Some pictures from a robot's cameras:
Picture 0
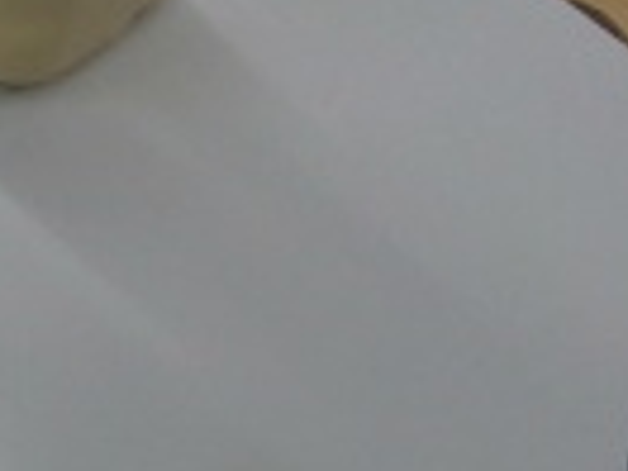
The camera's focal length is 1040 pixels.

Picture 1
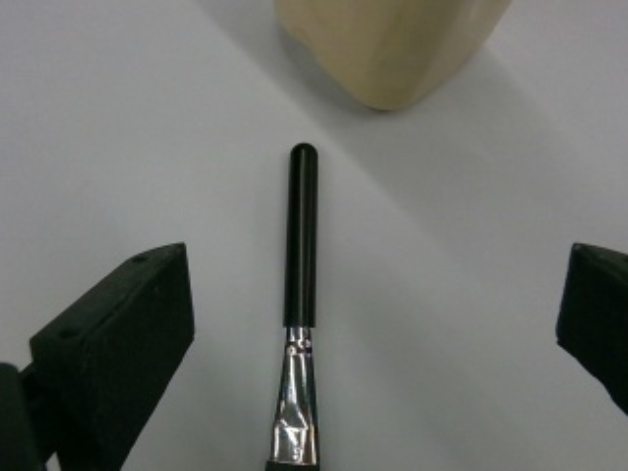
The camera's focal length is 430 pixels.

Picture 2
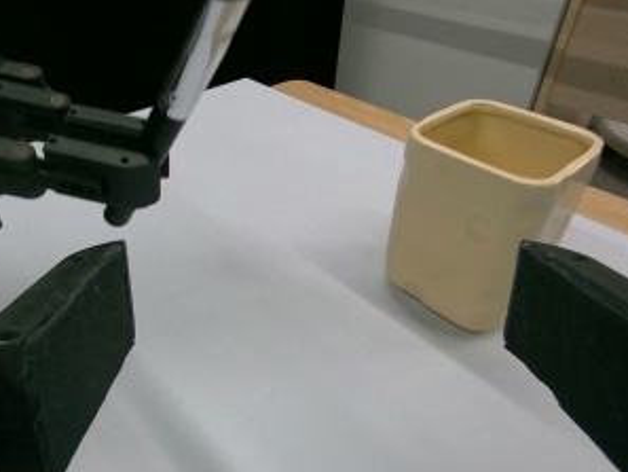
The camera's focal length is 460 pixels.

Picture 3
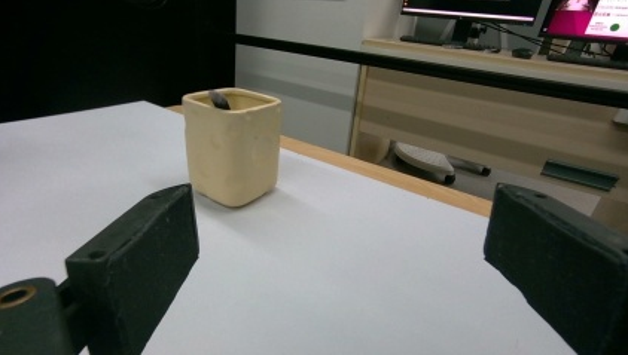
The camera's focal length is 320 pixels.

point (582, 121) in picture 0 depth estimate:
14 inches
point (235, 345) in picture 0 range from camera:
10 inches
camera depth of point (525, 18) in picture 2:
51 inches
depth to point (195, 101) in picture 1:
7 inches
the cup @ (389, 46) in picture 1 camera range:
6 inches
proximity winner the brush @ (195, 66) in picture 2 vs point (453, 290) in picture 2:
the brush @ (195, 66) in picture 2
